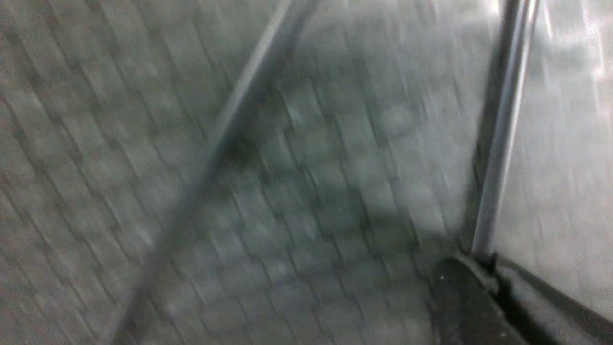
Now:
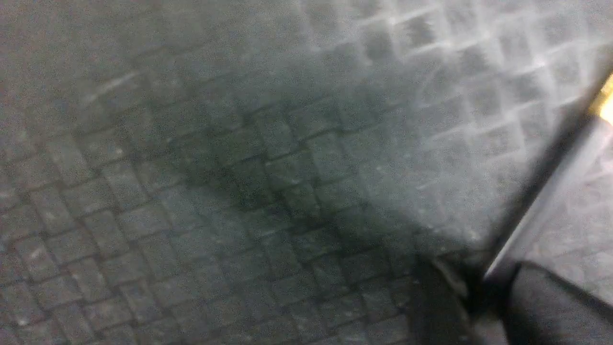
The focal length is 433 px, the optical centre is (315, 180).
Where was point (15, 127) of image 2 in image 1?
out of view
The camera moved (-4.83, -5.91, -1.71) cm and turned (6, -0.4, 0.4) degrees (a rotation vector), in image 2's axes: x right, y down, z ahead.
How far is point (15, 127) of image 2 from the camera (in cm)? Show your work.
Match in image 1: out of view, so can't triangulate
Depth by eye ≈ 11.4 cm
